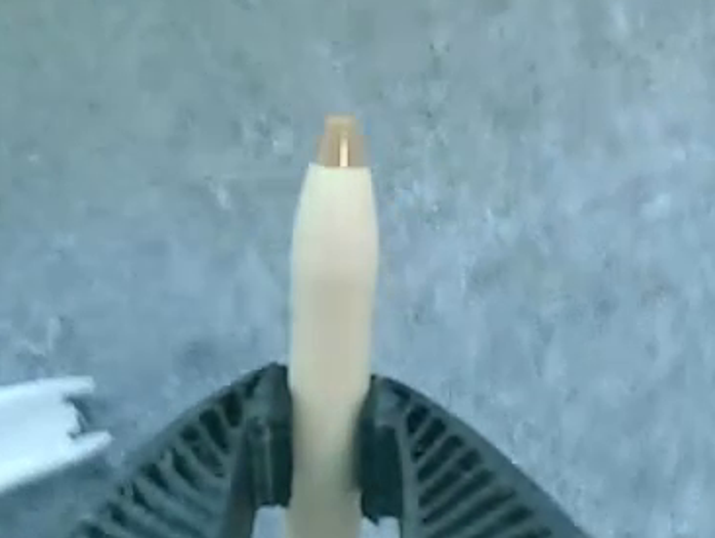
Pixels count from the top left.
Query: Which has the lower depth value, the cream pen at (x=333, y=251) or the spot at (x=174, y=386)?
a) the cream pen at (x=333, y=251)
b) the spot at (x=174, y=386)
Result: a
